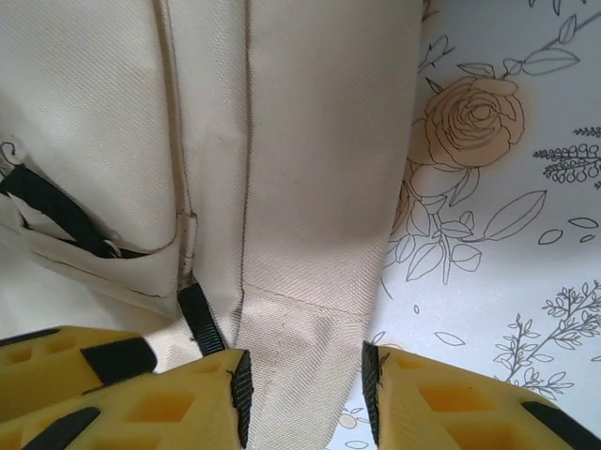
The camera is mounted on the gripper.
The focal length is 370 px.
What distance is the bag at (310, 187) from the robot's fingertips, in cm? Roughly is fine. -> Approximately 5 cm.
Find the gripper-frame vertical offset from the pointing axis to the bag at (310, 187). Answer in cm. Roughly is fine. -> 3 cm up.
